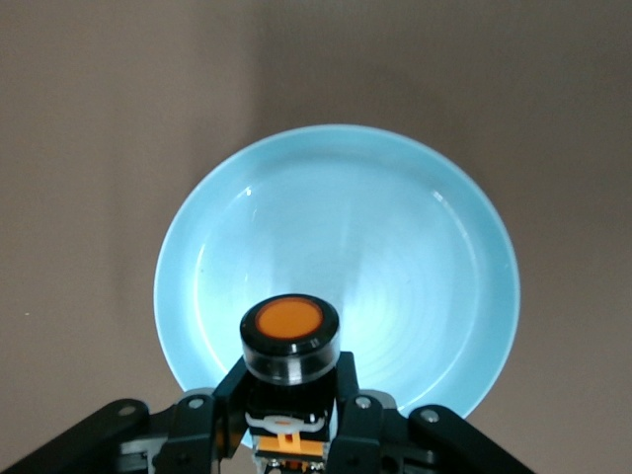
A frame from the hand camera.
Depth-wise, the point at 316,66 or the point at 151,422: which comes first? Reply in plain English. The point at 151,422 is closer.
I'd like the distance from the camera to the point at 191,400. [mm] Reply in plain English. 120 mm from the camera.
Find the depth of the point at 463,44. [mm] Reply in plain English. The depth is 186 mm.
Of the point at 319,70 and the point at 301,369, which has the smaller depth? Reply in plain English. The point at 301,369, I think.
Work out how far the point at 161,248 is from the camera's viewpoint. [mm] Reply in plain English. It's about 191 mm away.
